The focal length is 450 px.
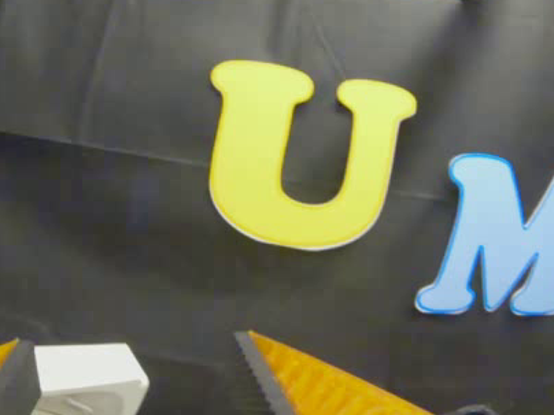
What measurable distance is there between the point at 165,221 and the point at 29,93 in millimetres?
389

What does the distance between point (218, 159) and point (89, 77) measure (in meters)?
0.309

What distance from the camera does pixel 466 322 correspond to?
0.784 m

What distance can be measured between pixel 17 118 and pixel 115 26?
287 mm

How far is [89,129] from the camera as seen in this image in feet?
2.388

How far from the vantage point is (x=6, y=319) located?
2.406ft

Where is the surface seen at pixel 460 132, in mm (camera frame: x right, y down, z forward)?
(347, -138, 752)

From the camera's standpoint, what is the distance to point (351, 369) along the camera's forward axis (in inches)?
31.01

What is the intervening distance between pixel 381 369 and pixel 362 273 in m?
0.232

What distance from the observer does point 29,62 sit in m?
0.713

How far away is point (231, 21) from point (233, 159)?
300 millimetres

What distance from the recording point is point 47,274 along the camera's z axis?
727 millimetres

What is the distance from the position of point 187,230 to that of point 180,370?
312 mm

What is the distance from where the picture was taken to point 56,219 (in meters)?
0.714

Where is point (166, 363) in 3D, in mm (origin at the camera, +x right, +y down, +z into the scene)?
(-185, 340, 765)

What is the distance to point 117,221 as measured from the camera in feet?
2.369

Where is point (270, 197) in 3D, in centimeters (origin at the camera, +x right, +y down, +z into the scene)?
(-1.0, -1.8, 74.5)

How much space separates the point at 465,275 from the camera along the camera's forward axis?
766mm
